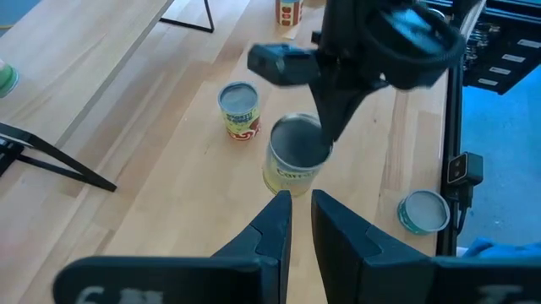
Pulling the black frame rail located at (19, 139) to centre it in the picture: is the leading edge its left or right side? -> right
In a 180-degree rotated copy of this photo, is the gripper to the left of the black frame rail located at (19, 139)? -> yes
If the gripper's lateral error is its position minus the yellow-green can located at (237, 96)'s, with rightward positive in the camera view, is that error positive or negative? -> positive
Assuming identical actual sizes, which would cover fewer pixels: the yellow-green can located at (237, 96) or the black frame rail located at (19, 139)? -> the yellow-green can
